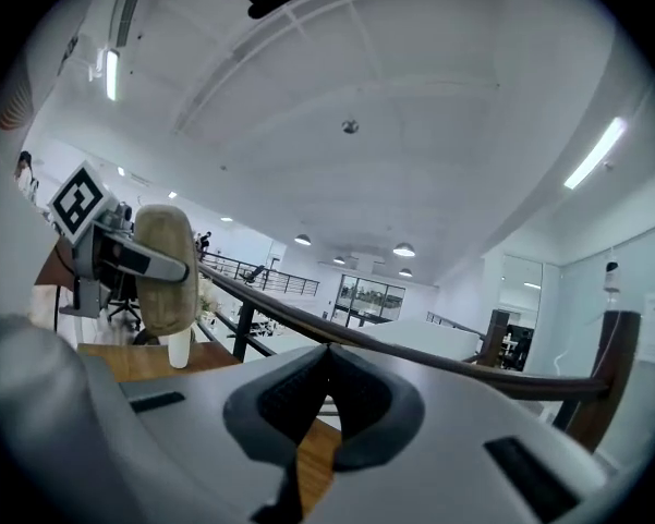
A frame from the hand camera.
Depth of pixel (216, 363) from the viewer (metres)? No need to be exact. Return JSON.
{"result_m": 0.5}
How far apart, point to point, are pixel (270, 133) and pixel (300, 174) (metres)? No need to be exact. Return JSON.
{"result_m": 1.2}
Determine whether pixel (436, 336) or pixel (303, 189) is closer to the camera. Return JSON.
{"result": "pixel (436, 336)"}
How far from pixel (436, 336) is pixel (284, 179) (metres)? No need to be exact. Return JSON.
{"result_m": 4.5}
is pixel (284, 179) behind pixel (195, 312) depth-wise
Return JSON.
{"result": true}
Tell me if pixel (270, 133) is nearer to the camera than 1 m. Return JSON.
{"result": false}
